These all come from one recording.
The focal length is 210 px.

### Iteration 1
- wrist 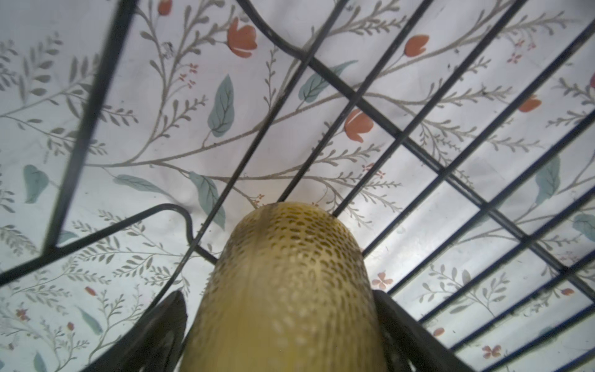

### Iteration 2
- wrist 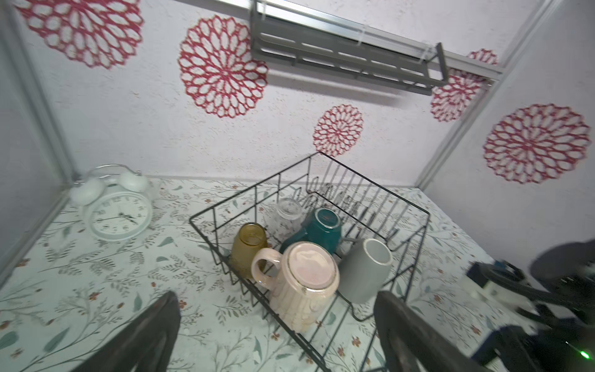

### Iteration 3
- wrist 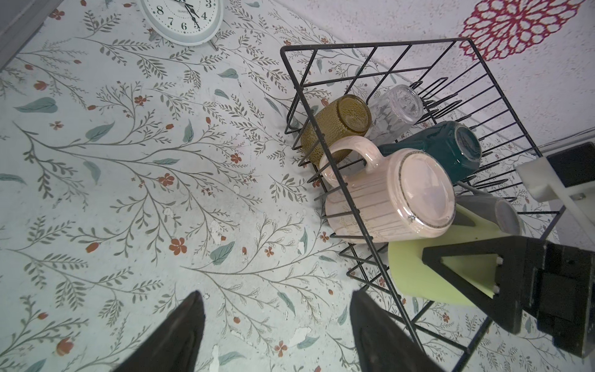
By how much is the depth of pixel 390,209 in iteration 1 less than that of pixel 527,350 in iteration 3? 25.1 centimetres
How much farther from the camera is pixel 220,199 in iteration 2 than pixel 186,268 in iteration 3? 32.4 centimetres
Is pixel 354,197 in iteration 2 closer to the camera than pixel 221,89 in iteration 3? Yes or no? no
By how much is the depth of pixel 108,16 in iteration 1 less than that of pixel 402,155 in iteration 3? 9.5 centimetres
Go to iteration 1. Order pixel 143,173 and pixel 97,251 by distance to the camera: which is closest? pixel 143,173
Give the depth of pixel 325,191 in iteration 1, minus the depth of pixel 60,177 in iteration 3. -9.8 centimetres
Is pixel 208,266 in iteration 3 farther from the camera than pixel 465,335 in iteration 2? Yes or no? no
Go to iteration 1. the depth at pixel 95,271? 16.1 centimetres
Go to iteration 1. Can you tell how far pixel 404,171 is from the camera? 10.9 centimetres
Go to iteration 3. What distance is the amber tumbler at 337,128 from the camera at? 23.4 centimetres
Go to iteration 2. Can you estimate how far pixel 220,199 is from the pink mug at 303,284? 35.2 centimetres
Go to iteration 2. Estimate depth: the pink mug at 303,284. 27.2 centimetres
